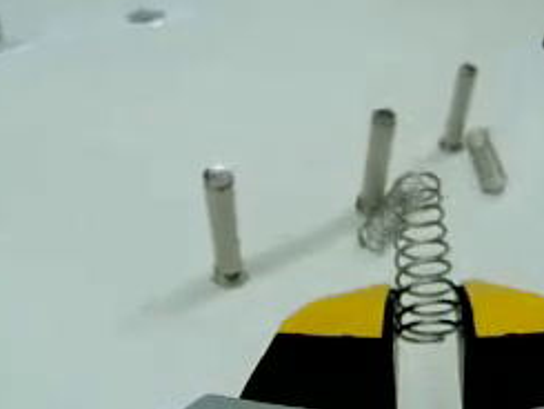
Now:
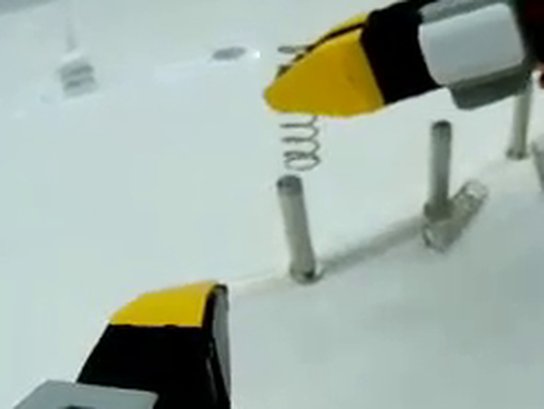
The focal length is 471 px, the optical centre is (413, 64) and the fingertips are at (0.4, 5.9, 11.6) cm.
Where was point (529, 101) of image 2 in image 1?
[470, 92]
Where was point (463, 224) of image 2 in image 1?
[397, 222]
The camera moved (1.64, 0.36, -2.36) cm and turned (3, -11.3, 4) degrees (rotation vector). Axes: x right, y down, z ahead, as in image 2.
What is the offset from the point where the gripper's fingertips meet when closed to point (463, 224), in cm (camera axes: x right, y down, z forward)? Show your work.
Match in image 1: (397, 222)
Lens distortion: small
Without the rotation = (397, 222) rotated by (-3, 11.3, -4) degrees = (504, 250)
Disparity in x = 504 − 463 = 41 px
Pixels from centre = 504 − 413 = 91 px
Depth = (focal length × move right − pixels from centre × move ahead) / disparity = (471 × 1.64 − 91 × (-2.36)) / 41 = (772.44 − (-214.76)) / 41 = 987.2 / 41 = 24.1 cm
Right of the camera ≈ 2.7 cm
Down from the camera ≈ 8.6 cm
From the fingertips = (right, down, depth) − fingertips = (2.7, 8.6, 24.1) − (0.4, 5.9, 11.6) = (2.3, 2.7, 12.5) cm
Between the fingers? no
